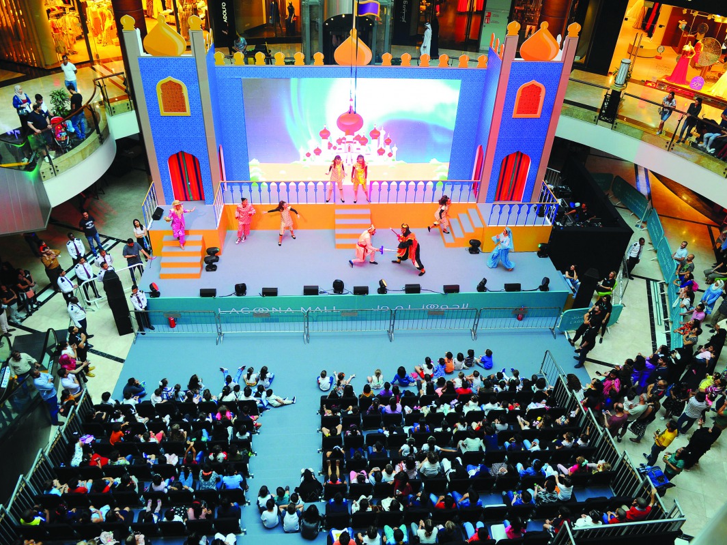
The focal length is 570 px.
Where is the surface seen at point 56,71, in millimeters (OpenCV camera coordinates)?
(-10863, -7095, 19827)

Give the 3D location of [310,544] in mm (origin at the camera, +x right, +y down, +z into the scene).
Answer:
(-844, 4366, 9084)

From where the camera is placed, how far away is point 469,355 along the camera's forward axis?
41.4ft

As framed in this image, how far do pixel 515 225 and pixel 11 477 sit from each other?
13.4 meters

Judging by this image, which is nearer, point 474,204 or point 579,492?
point 579,492

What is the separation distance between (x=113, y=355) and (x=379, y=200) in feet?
27.9

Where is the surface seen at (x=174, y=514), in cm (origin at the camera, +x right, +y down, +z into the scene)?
(-290, 371, 863)

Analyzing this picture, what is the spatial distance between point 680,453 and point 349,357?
677cm

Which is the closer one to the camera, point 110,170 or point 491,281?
point 491,281

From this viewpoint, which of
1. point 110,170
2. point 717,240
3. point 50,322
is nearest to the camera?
point 50,322

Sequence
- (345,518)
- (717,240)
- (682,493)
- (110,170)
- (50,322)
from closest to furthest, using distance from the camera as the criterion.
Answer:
(345,518)
(682,493)
(50,322)
(717,240)
(110,170)

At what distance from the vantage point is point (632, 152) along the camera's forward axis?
17.4 meters

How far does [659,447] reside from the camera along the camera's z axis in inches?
409

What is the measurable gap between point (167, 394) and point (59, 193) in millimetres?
6657

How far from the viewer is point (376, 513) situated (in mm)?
8569

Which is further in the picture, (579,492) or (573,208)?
(573,208)

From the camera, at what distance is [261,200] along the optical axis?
1695cm

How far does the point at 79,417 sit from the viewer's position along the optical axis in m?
10.5

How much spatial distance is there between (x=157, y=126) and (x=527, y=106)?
10.3 m

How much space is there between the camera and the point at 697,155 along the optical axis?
51.7ft

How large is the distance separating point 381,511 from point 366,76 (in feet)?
40.0

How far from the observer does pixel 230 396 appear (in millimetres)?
11292

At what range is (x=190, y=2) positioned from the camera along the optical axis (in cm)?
2231
